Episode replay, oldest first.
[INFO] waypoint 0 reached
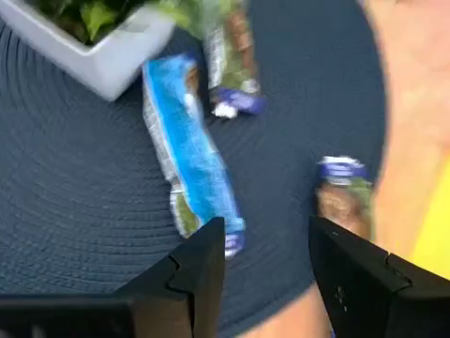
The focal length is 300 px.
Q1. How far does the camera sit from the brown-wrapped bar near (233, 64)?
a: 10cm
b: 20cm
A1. b

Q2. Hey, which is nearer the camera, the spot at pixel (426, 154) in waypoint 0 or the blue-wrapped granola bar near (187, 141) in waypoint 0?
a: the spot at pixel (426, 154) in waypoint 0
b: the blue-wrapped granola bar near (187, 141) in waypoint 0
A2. b

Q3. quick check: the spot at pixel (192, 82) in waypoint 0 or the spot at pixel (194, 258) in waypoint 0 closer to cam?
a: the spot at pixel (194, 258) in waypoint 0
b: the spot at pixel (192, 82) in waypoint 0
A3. a

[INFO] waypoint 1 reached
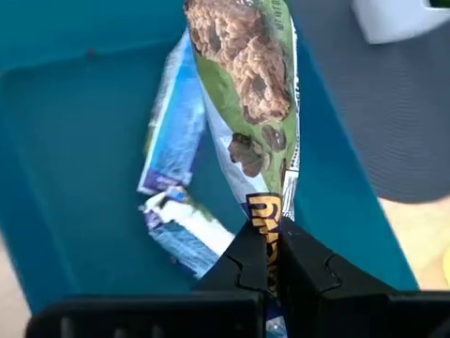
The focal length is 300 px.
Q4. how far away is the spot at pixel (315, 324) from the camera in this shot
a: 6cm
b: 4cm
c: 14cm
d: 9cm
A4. a

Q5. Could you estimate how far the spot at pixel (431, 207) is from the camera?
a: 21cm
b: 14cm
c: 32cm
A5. c

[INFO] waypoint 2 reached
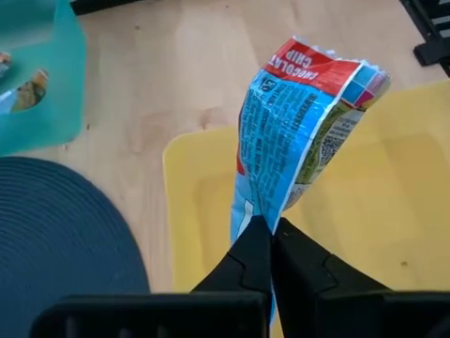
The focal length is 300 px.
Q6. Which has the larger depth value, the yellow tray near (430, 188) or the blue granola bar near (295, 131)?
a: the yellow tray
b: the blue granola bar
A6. a

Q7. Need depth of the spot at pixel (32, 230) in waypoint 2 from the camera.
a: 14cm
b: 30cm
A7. b

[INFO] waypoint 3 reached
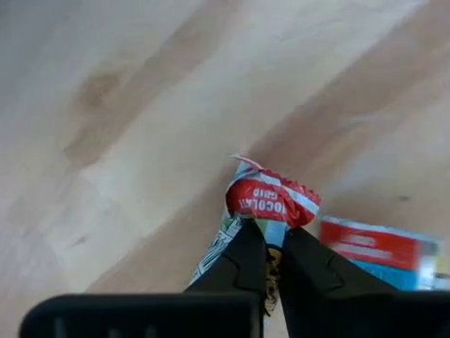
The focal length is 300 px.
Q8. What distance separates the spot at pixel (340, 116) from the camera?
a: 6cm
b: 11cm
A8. b

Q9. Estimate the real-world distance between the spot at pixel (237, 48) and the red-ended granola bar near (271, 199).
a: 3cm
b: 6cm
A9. b

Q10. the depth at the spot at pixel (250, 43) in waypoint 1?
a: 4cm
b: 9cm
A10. b

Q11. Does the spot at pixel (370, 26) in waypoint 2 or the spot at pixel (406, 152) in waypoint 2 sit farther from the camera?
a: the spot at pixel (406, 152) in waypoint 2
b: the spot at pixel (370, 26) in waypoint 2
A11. b

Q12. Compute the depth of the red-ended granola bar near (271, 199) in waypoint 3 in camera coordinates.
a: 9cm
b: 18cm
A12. a

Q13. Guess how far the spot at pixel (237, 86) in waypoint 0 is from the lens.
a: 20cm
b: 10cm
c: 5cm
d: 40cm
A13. a

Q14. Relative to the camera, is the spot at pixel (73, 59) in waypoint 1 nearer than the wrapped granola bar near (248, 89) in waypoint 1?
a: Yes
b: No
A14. b

